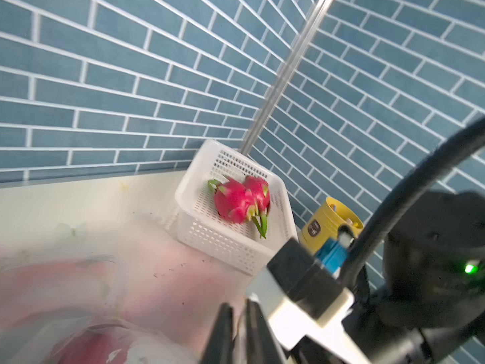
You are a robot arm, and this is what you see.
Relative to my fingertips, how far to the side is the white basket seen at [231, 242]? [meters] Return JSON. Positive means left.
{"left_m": 0.014}
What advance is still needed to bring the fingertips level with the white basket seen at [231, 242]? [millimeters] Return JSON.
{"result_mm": 254}
